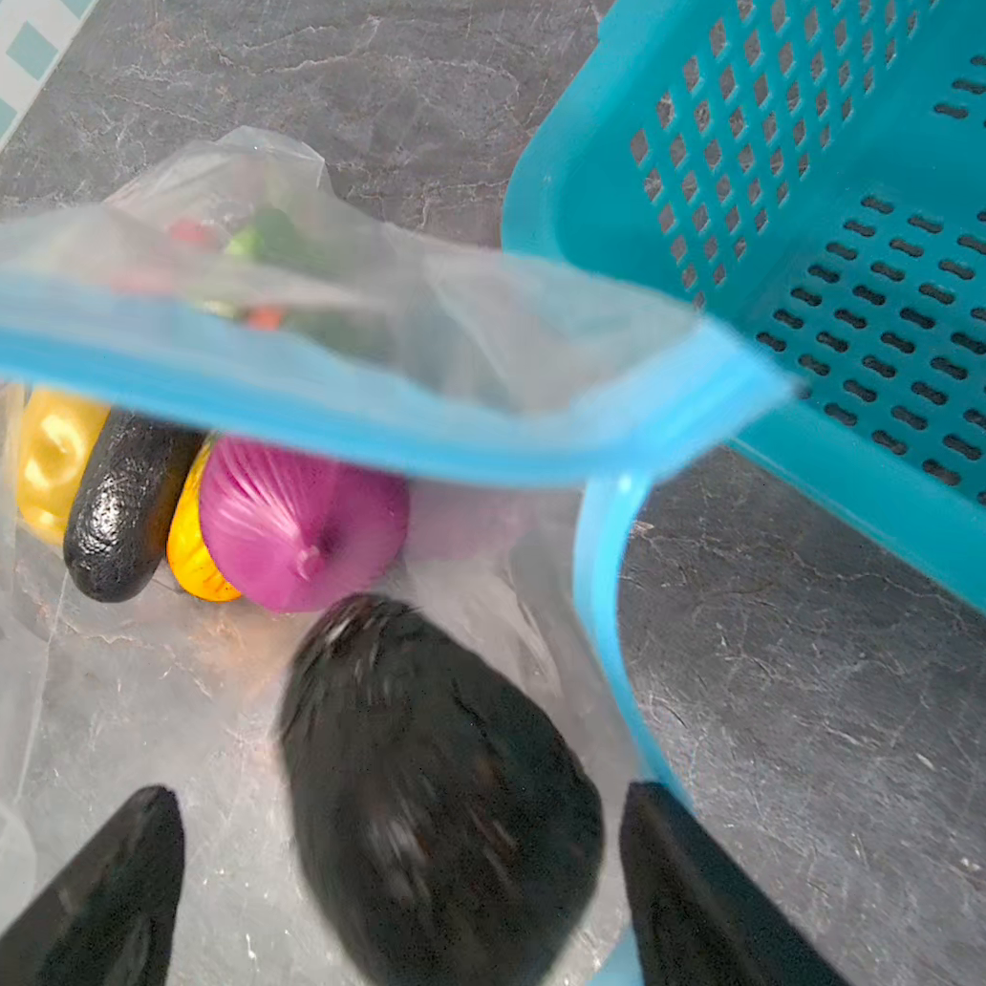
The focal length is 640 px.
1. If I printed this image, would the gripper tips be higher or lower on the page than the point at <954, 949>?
Higher
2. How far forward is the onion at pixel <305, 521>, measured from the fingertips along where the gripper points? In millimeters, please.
118 mm
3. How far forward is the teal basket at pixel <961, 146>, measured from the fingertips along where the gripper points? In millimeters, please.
167 mm
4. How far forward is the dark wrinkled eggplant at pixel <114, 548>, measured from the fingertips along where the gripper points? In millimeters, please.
158 mm
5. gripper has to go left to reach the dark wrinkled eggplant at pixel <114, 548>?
Yes
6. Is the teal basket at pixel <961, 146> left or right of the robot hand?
Right
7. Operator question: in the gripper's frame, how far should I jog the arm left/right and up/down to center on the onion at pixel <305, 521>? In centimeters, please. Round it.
3 cm left; 2 cm down
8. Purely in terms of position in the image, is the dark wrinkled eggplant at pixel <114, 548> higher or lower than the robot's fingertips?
Higher
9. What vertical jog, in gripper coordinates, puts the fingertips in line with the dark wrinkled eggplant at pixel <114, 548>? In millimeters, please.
58 mm down
